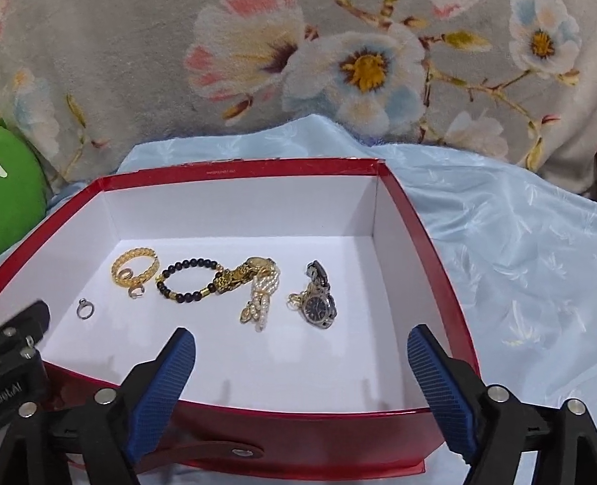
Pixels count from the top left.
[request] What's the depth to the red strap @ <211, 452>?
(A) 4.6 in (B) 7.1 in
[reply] A
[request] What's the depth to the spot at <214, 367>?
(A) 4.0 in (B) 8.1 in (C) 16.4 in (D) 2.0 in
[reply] B
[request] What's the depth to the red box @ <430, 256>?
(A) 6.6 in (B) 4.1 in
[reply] A
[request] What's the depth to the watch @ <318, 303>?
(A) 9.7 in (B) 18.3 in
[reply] A
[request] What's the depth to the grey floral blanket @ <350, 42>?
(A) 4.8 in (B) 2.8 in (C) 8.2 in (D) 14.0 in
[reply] D
